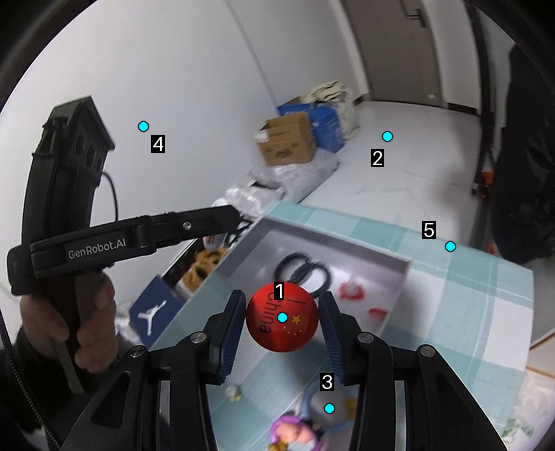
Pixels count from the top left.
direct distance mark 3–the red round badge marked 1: 13cm
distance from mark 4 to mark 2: 145cm
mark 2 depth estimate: 123cm
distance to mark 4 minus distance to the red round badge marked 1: 55cm
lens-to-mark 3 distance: 15cm
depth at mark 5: 21cm
